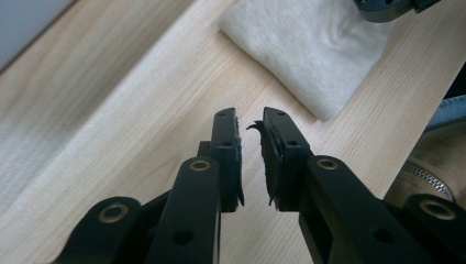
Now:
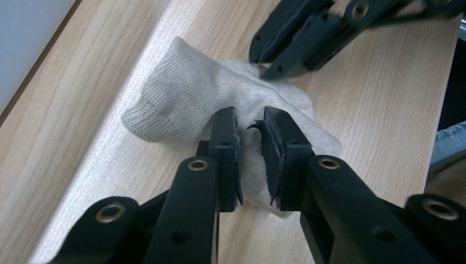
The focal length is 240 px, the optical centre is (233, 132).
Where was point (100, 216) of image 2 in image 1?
on the gripper
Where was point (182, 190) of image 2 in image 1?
on the gripper
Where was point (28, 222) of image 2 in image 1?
[153, 20]
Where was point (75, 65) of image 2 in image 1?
out of view
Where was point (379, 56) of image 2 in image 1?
out of view
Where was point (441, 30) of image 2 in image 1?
out of view
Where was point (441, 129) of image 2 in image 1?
[447, 98]
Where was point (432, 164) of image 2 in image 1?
[428, 124]
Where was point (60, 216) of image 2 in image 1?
[179, 25]
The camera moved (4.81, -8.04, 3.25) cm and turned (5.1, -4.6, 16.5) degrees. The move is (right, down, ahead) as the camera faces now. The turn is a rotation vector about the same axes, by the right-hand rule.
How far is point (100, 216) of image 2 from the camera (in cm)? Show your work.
Same point in image 1: it moves with the camera, so can't triangulate
Estimated depth ≈ 5.7 cm
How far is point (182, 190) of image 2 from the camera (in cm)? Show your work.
Same point in image 1: it moves with the camera, so can't triangulate
Estimated depth ≈ 6.1 cm
